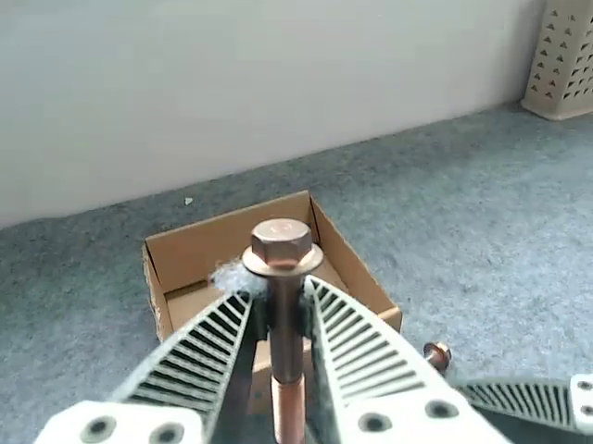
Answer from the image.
How much is the distance from the bolt at column 281, row 245 to point column 223, row 423?
Around 4.5 centimeters.
Depth-wise, point column 391, row 304 or the bolt at column 281, row 245: which comes first?
The closer one is the bolt at column 281, row 245.
Depth reading at point column 218, row 100?
Approximately 45.9 centimeters.
Please report the distance between the lens and point column 124, row 308.
Looks like 35.8 centimeters.
What depth would a depth sensor at the camera report for point column 177, row 159?
It's 48.0 centimeters away.
Of the two, point column 189, row 154 and point column 433, row 346, which is closest to the camera?
The closer one is point column 433, row 346.
What distance is point column 223, row 423 from the camera at?
It's about 8.4 centimeters away.
need distance point column 391, row 304 to point column 177, row 159
About 30.7 centimeters.
